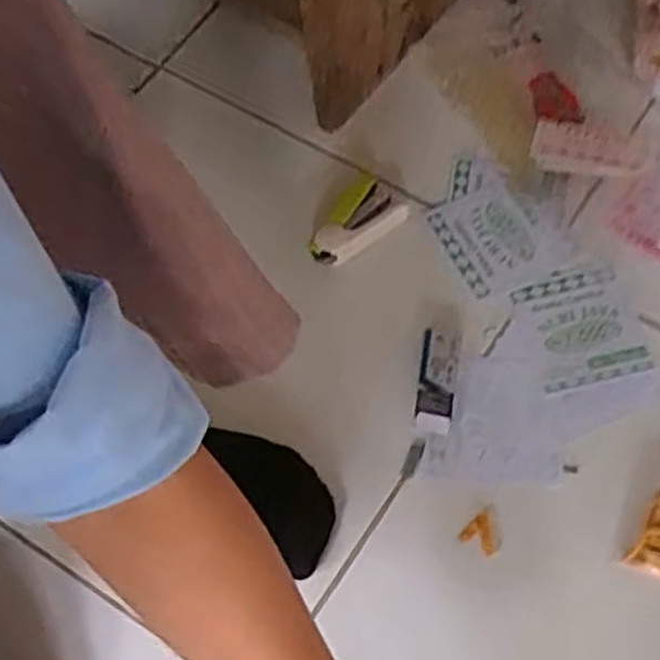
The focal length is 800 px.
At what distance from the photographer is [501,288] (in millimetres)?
635

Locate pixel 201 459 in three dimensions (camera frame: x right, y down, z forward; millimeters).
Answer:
(-49, 51, 307)

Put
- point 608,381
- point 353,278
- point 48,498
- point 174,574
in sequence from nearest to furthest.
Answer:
1. point 48,498
2. point 174,574
3. point 608,381
4. point 353,278

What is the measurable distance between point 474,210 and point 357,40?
0.16 meters

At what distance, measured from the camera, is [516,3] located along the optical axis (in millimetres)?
771

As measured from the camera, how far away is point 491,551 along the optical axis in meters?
0.54

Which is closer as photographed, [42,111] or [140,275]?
[42,111]

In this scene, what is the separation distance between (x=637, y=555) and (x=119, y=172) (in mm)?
419

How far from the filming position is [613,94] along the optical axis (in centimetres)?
72.2

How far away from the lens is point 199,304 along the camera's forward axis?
33.9cm

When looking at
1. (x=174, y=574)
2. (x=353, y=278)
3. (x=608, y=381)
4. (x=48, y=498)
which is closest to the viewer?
(x=48, y=498)

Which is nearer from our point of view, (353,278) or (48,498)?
(48,498)

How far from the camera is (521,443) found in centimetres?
57.0

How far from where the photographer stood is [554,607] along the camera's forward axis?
515mm

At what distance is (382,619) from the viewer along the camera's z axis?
0.53m

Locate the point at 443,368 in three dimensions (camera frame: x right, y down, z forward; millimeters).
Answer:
(85, 30, 586)

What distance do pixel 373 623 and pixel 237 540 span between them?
26.0 centimetres

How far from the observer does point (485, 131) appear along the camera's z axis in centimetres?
68.9

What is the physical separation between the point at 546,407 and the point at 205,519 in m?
0.35

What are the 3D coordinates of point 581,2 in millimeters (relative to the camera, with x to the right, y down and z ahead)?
(234, -298, 765)

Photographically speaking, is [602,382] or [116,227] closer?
[116,227]

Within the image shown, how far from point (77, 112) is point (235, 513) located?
152 millimetres

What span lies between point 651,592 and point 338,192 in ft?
1.31
